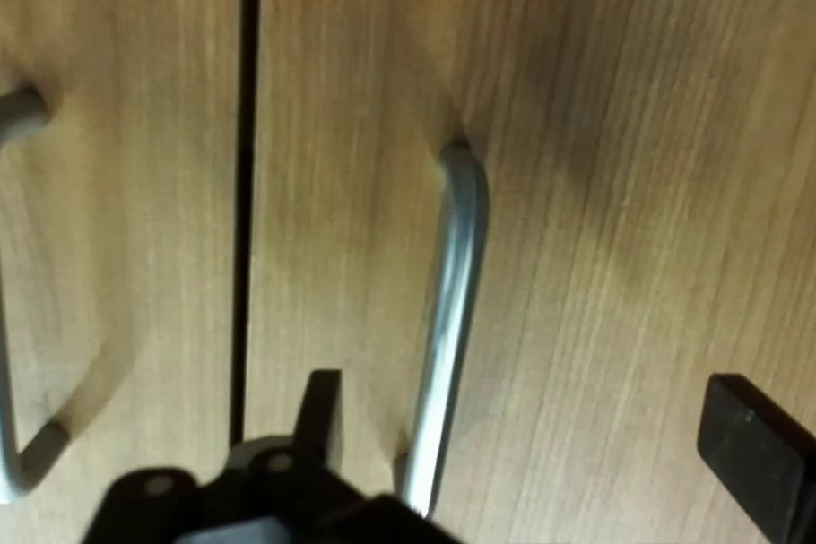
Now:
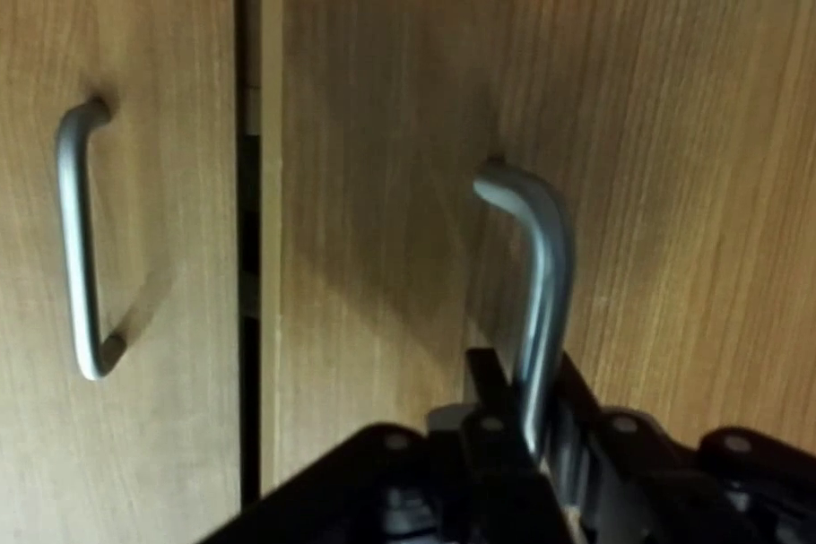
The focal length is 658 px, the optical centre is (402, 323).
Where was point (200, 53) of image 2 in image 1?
[187, 25]
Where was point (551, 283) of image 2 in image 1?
moved
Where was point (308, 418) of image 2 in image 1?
out of view
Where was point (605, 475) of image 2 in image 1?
on the gripper
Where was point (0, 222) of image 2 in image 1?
out of view
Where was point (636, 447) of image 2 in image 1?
on the gripper
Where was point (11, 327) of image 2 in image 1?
out of view
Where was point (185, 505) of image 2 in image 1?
out of view
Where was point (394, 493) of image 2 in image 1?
on the gripper
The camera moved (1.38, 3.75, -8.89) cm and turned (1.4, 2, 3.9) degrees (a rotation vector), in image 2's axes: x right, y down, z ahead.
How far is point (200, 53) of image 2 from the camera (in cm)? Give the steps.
Same point in image 1: (187, 25)
Lens distortion: small
Without the rotation = (187, 25) rotated by (-1.4, -2, -3.9) degrees = (144, 57)
Parallax in x = 144 - 200 = -56 px
Pixels from centre = 144 - 402 = -258 px
Depth = (focal length * move right - pixels from centre * move ahead) / parallax = (658 * 1.38 - (-258) * (-8.89)) / (-56) = (908.04 - 2293.62) / (-56) = -1385.58 / (-56) = 24.7 cm
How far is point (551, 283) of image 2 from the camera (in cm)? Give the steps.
Same point in image 1: it moved, so can't triangulate
Estimated depth ≈ 14.2 cm
